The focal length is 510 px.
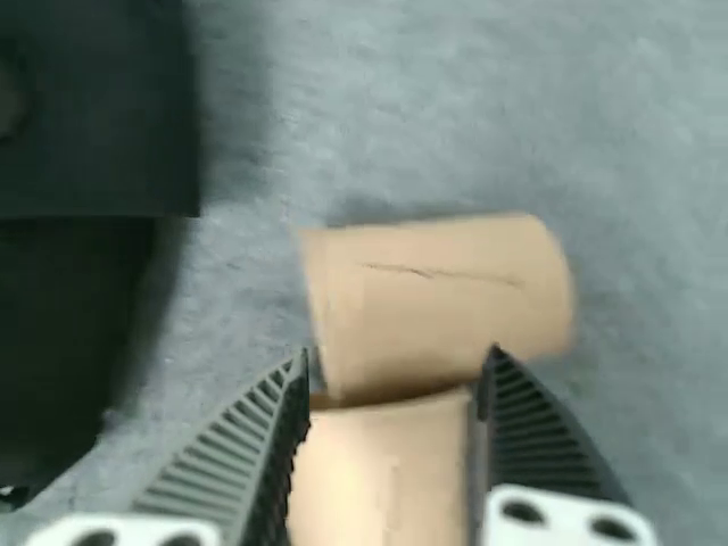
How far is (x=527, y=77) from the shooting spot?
0.252 metres

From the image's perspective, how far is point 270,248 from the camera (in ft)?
0.808

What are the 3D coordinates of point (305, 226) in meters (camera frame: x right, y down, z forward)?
(-0.027, -0.023, 0.247)

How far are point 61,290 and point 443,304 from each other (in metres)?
0.139

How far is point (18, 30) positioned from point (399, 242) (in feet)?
0.452

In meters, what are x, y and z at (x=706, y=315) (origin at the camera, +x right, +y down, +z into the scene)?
(0.151, 0.018, 0.224)

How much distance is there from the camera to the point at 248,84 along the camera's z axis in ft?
0.863

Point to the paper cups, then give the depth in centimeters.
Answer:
[439, 303], 17.3 centimeters

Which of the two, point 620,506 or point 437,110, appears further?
point 437,110

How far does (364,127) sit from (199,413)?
0.512 ft

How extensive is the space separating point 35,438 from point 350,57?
8.54 inches

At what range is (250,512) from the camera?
0.259ft

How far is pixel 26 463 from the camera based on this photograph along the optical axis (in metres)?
0.186

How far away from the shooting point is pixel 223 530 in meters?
0.076

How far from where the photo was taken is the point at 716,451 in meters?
0.214

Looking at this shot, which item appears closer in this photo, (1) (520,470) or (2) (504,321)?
(1) (520,470)

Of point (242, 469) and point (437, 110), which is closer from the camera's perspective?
point (242, 469)

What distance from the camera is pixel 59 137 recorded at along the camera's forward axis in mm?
166
